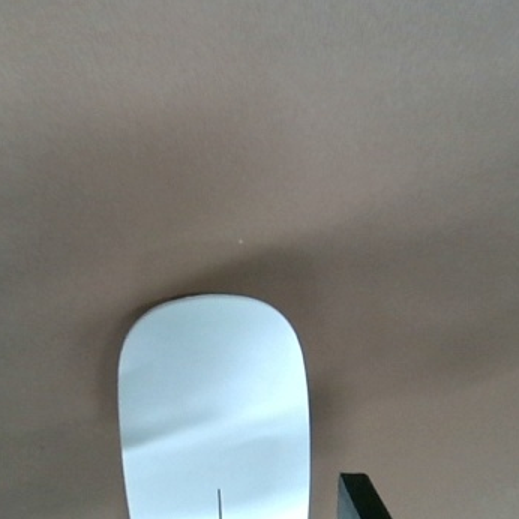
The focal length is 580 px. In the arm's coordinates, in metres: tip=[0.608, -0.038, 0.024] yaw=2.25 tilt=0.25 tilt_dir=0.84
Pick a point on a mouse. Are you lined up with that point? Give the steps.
Mouse: pixel (212, 374)
Where the gripper would land: (170, 446)
Offset right in the picture ≈ 0.014 m
Offset up in the picture ≈ 0.024 m
Picture right, in the arm's axes = (cos(yaw), sin(yaw)) = (cos(2.25), sin(2.25)) = (-0.628, 0.778)
Picture up, in the arm's axes = (-sin(yaw), cos(yaw)) = (-0.778, -0.628)
Move = offset right · picture right + offset up · picture up = 0.014 · (-0.628, 0.778) + 0.024 · (-0.778, -0.628) = (-0.027, -0.004) m
New position = tip + move = (0.608, -0.038) + (-0.027, -0.004) = (0.581, -0.042) m
Length of the move = √((-0.027)² + (-0.004)²) = 0.027 m
Lined up (within 0.02 m)? 0.027 ≥ 0.02, so no
